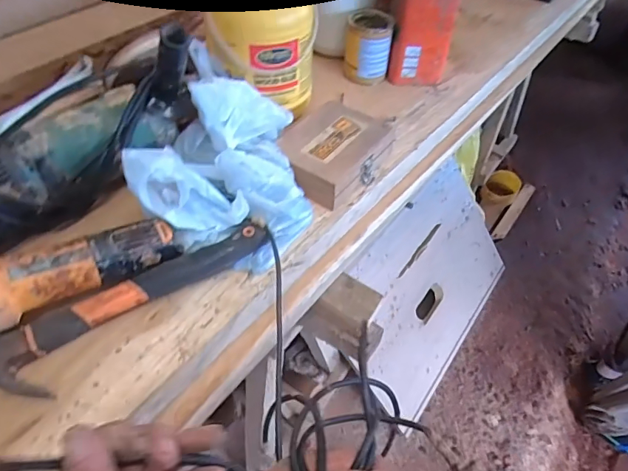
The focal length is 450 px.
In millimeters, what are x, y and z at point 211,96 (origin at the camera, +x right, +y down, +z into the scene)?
(-128, -175, 586)

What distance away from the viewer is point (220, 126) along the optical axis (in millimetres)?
602

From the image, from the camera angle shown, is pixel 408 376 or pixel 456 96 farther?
pixel 408 376

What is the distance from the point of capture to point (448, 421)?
4.454ft

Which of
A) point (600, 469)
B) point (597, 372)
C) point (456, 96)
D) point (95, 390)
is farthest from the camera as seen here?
point (597, 372)

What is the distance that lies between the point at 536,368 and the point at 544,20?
1046 millimetres

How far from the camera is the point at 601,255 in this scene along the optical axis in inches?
69.50

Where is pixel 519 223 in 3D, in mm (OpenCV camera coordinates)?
(852, -51, 1835)

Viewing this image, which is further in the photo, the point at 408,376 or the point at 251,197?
the point at 408,376

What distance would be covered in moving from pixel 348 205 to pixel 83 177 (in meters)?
0.342

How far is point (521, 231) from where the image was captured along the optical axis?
5.941ft

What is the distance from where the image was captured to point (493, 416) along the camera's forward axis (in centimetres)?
135.3

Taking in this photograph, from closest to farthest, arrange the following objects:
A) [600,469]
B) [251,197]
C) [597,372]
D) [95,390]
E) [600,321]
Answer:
[95,390] → [251,197] → [600,469] → [597,372] → [600,321]

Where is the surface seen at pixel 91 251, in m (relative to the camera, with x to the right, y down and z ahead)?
(-0.238, 0.017, 0.503)

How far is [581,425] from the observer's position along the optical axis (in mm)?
1412

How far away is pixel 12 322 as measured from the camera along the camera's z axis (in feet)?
1.541

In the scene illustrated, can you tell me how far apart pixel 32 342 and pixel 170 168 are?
0.229 metres

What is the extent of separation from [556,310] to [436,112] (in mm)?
1143

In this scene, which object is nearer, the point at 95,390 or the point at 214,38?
the point at 95,390

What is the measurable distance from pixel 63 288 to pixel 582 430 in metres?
1.557

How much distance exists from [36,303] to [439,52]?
716 mm

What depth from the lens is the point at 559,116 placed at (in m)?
1.987

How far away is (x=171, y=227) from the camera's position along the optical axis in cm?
54.8
